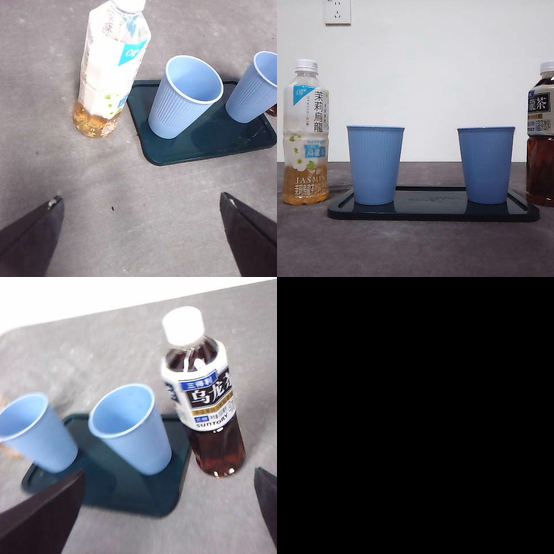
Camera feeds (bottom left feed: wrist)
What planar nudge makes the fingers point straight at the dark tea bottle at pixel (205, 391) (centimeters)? Move the gripper 3.1 cm to the right and 0.8 cm up.
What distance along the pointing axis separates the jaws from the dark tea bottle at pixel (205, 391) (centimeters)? Estimated 11.5 cm.
